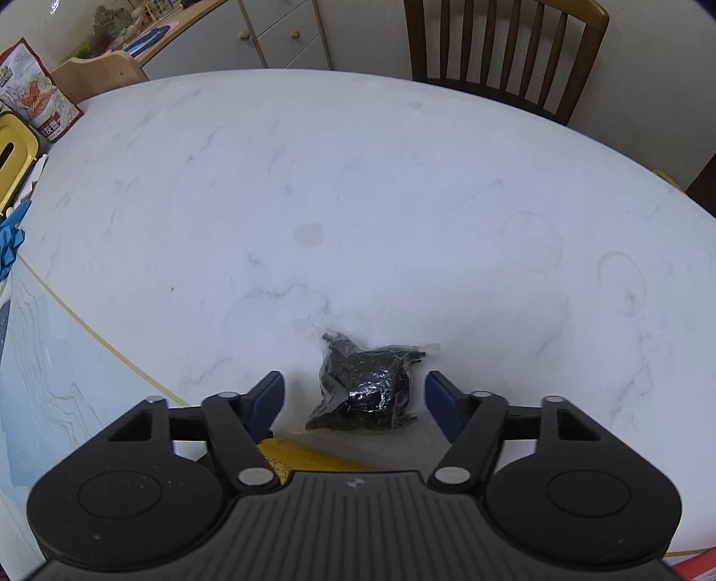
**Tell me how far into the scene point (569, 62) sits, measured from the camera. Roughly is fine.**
50 centimetres

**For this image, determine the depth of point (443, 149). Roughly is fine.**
22 centimetres

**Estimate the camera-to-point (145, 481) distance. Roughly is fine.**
5 centimetres

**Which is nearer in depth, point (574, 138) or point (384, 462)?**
Point (384, 462)

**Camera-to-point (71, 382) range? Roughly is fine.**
20 centimetres

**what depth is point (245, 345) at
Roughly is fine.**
19 centimetres

